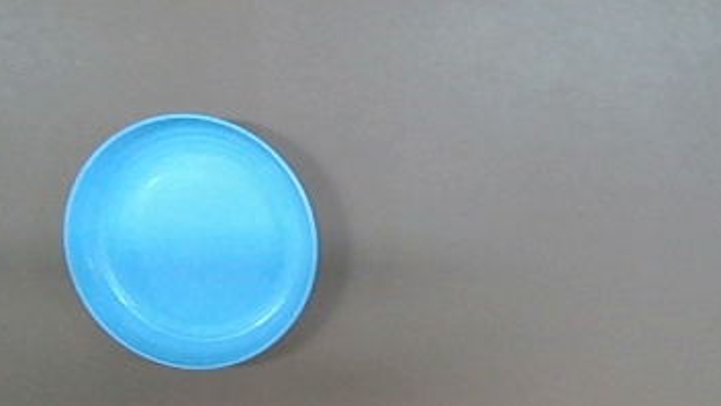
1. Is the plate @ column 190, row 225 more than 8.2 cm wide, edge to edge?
Yes
